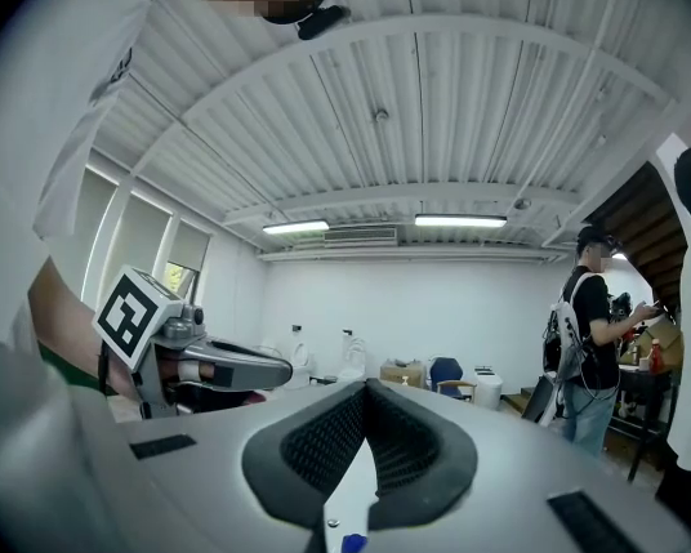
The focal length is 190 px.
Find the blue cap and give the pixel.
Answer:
(352, 547)

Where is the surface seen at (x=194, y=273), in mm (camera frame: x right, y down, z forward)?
(-3005, -70, 3420)

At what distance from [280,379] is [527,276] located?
13.945 feet

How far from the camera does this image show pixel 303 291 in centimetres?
419.7

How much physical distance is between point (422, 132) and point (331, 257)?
2.972 m

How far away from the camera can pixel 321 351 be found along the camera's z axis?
373.1cm

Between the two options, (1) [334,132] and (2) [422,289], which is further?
(2) [422,289]

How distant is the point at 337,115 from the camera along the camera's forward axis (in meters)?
1.456

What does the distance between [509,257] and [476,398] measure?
2444 millimetres

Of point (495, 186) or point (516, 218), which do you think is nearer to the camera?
point (495, 186)

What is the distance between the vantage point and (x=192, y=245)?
3.192 meters

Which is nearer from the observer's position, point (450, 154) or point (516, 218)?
point (450, 154)

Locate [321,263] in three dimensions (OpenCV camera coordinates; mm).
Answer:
(-516, -278, 4215)

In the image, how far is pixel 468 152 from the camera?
1535mm

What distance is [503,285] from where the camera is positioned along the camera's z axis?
2864mm

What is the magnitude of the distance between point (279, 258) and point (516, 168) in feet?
14.142

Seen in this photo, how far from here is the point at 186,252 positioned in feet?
10.107

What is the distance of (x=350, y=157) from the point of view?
1.942 metres
